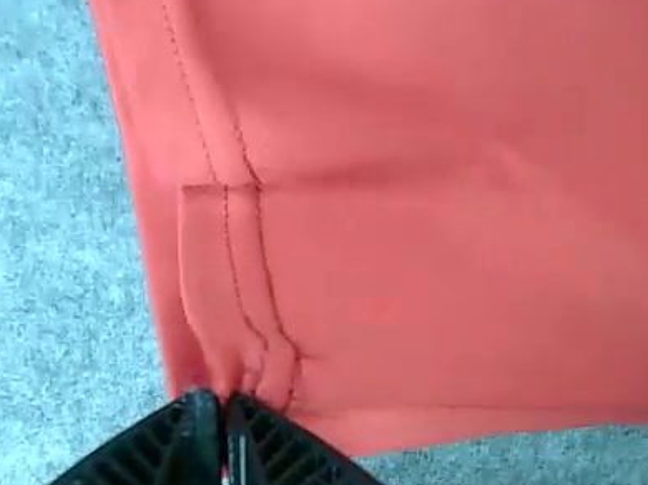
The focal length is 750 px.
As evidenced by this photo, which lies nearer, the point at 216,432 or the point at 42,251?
the point at 216,432

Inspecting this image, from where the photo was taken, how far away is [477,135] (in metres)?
0.167

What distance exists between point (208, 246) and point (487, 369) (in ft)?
0.223

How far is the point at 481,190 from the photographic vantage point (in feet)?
0.551

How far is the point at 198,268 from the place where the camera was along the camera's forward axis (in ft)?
0.536

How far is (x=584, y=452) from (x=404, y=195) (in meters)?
0.085

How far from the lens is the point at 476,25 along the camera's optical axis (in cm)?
16.1

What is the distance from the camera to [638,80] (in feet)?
0.541

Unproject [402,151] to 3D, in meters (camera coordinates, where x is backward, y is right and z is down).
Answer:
(-0.166, 0.017, -0.019)

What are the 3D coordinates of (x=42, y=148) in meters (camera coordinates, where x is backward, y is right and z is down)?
(-0.172, -0.065, -0.022)

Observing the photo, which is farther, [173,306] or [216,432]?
[173,306]

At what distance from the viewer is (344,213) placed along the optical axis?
167 mm

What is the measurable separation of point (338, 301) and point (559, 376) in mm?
53

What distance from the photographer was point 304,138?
16.2cm

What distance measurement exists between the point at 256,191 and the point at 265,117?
16 millimetres

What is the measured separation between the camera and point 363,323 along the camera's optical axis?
0.551 feet

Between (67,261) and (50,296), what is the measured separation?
0.033ft

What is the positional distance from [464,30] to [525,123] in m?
0.023

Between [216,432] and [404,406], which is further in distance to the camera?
[404,406]

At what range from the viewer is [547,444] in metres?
0.195

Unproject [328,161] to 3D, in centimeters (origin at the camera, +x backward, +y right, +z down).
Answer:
(-16.4, 0.1, -1.7)
